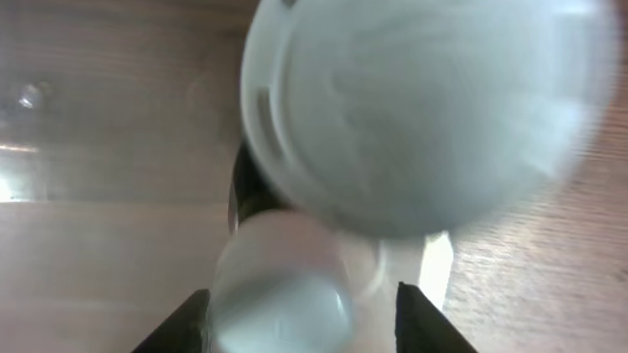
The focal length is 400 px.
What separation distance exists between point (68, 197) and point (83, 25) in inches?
3.45

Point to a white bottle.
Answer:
(416, 92)

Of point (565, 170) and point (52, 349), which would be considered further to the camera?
point (52, 349)

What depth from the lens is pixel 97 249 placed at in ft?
0.696

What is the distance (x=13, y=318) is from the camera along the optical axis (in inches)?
9.07

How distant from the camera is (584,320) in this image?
0.770ft

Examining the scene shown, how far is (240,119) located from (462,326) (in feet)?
0.559

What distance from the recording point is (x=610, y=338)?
0.240 meters

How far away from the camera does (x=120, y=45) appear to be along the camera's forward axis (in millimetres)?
171

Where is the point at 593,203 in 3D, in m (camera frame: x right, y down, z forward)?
(0.138, 0.013, 0.206)

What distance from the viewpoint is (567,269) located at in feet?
0.726

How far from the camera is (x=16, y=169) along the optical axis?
0.632 feet

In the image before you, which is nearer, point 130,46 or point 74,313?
point 130,46

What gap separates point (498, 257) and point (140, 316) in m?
0.202

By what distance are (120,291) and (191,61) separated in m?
0.138

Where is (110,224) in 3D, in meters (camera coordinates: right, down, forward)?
(-0.108, 0.026, 0.206)

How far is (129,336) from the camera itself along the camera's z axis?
23.7 centimetres

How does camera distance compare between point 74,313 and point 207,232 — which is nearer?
point 207,232
